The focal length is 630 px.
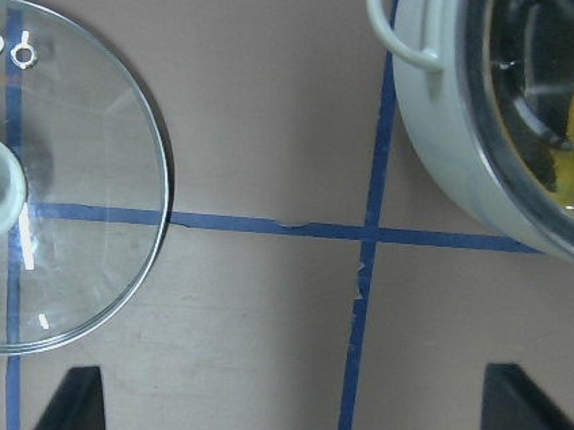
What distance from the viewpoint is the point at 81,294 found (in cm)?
42.5

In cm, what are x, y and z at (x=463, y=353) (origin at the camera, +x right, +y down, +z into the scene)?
(12.1, 9.6, 44.1)

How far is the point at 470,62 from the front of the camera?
0.894ft

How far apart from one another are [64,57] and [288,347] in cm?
24.3

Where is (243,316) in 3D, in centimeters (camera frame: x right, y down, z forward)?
(-3.0, 7.0, 43.1)

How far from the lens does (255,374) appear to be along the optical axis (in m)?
0.439

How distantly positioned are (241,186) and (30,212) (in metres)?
0.143

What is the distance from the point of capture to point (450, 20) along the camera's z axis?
0.271 metres

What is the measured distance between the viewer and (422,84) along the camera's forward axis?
30.4 centimetres

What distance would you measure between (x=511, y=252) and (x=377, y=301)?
0.307 ft

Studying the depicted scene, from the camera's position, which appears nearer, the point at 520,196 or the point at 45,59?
the point at 520,196

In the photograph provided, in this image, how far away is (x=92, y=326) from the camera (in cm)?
42.5

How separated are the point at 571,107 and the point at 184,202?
241 millimetres

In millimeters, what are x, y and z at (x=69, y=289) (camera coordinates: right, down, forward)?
(-149, 51, 424)

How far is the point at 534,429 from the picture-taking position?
120mm

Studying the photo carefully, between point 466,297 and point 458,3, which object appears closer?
point 458,3

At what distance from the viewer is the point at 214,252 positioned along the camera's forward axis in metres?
0.423

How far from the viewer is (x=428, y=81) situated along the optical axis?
0.292 meters

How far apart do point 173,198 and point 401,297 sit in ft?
0.549

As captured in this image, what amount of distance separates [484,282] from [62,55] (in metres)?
0.314

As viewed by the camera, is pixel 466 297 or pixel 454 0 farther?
pixel 466 297

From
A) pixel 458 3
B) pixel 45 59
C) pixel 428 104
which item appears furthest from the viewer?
pixel 45 59

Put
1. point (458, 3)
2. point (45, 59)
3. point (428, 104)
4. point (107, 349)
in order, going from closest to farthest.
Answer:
point (458, 3) < point (428, 104) < point (45, 59) < point (107, 349)
